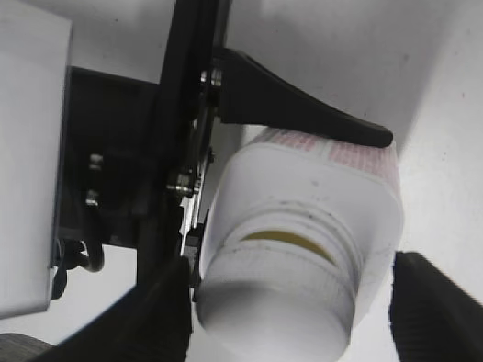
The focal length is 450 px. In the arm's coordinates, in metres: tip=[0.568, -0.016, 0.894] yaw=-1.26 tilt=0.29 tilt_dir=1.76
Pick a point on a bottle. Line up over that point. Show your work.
Bottle: pixel (303, 232)
Spot straight below the gripper: (291, 287)
Offset right in the image ≈ 0.004 m
Offset up in the image ≈ 0.020 m
Image right, in the arm's axes = (cos(yaw), sin(yaw)) = (cos(-1.26), sin(-1.26)) = (0.306, -0.952)
Image up, in the arm's axes = (-sin(yaw), cos(yaw)) = (0.952, 0.306)
Move = offset right · image right + offset up · image up = 0.004 · (0.306, -0.952) + 0.020 · (0.952, 0.306) = (0.020, 0.002) m
New position = tip + move = (0.568, -0.016) + (0.020, 0.002) = (0.588, -0.014) m
Length of the move = √(0.020² + 0.002²) = 0.02010 m
Lined up before moving (within 0.02 m)? 0.02010 ≥ 0.02, so no
